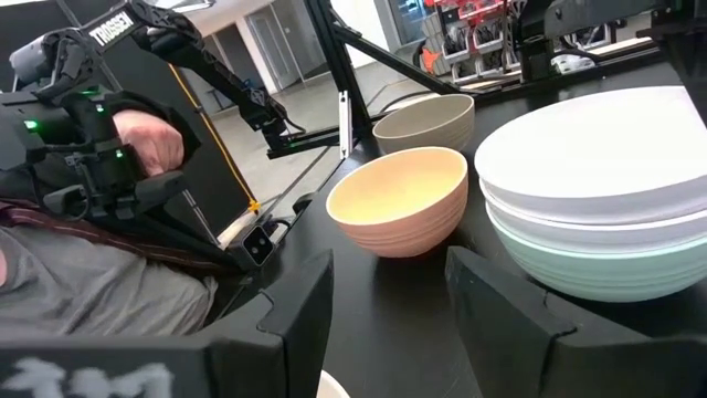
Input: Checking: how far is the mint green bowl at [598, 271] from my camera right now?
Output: 20.3 centimetres.
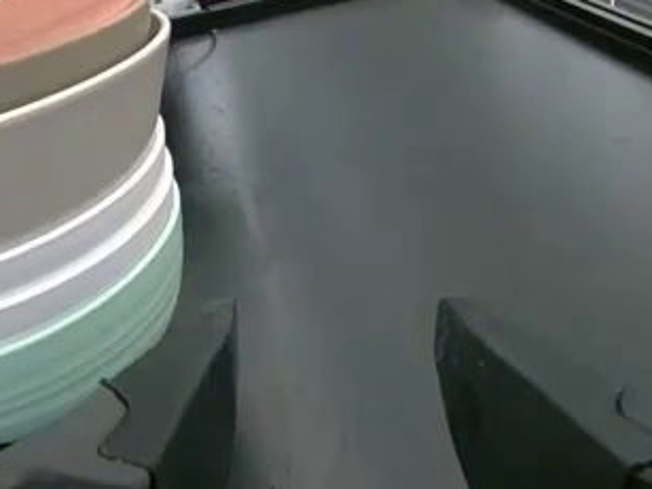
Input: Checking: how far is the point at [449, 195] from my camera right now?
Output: 38.4 centimetres.
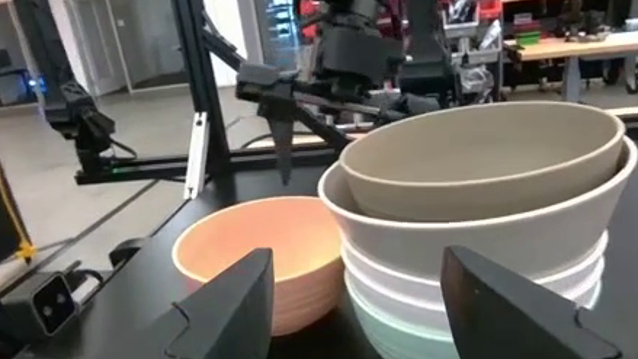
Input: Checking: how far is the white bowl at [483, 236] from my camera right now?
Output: 19.9 centimetres.
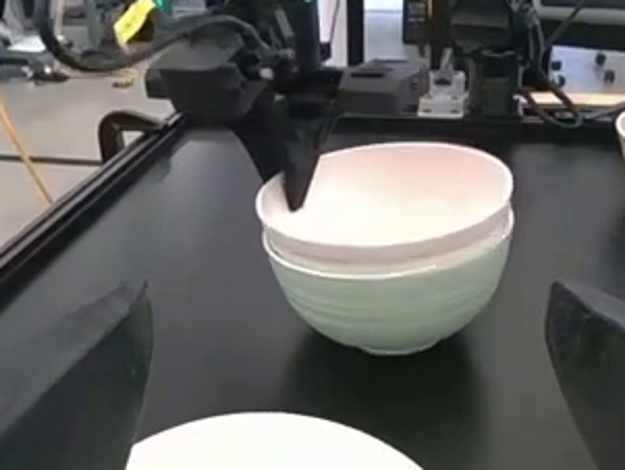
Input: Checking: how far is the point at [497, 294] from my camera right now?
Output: 47.6 centimetres.
